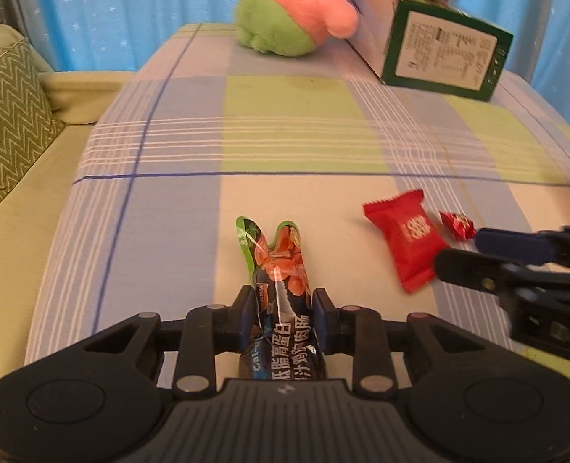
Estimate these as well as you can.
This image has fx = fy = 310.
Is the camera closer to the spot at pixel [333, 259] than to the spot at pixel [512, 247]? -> no
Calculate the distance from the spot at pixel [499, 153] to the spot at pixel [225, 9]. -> 68.8 cm
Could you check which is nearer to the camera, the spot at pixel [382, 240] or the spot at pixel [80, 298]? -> the spot at pixel [80, 298]
